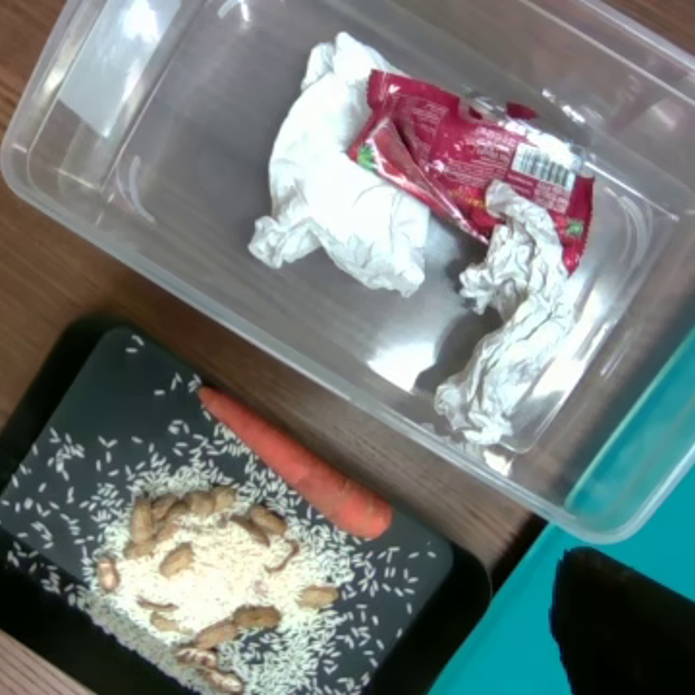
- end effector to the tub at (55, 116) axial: 226mm
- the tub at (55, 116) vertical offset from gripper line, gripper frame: Up by 43mm
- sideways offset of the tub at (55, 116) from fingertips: Left by 90mm
